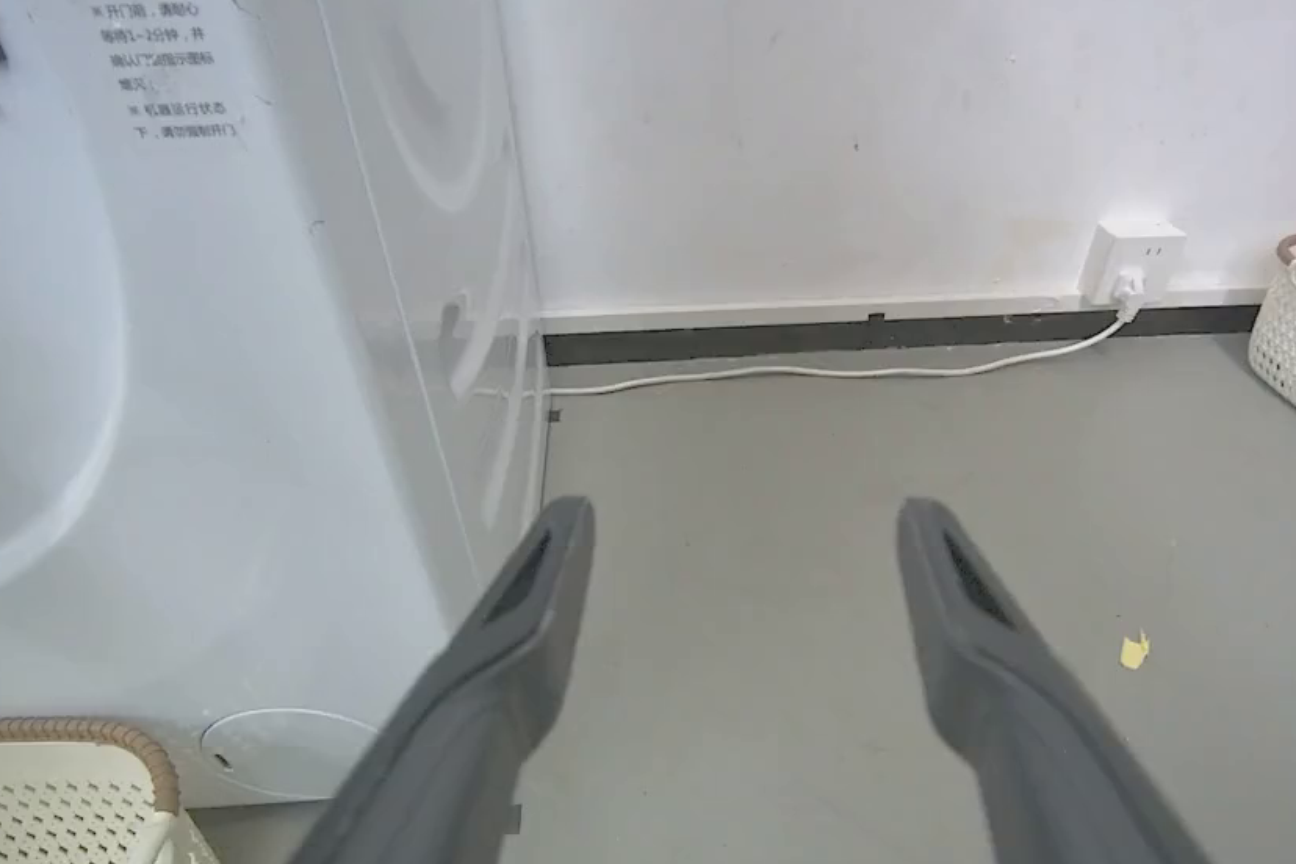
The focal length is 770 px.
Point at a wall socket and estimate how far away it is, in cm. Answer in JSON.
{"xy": [1135, 243], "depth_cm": 87.6}
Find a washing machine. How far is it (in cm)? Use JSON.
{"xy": [140, 371], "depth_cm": 27.7}
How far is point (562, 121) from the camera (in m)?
0.760
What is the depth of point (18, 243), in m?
0.260
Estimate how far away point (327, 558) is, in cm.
35.0
